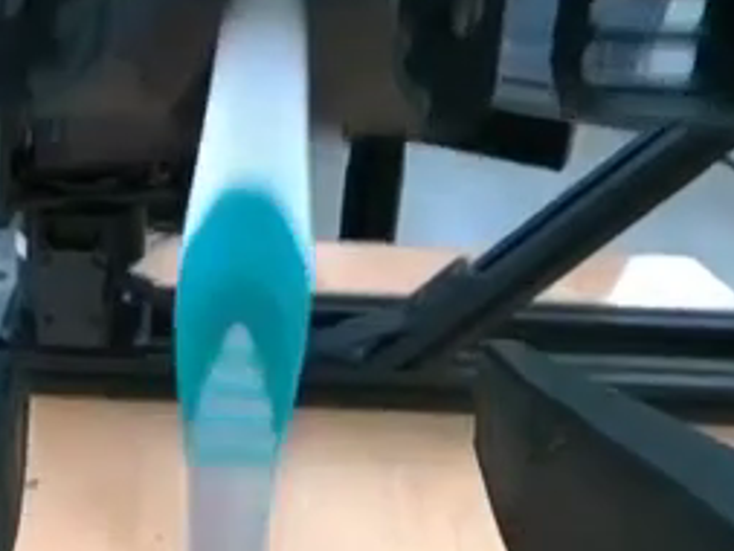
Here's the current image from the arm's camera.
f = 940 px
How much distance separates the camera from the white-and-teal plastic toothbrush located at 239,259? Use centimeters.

Around 8.6 centimeters

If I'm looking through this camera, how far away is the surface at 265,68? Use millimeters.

Around 86 millimeters

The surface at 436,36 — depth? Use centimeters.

Around 14.1 centimeters

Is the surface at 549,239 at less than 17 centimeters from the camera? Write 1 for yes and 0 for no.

0

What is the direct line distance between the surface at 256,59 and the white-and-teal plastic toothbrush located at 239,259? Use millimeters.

Around 19 millimeters

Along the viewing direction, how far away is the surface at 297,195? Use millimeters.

Around 87 millimeters

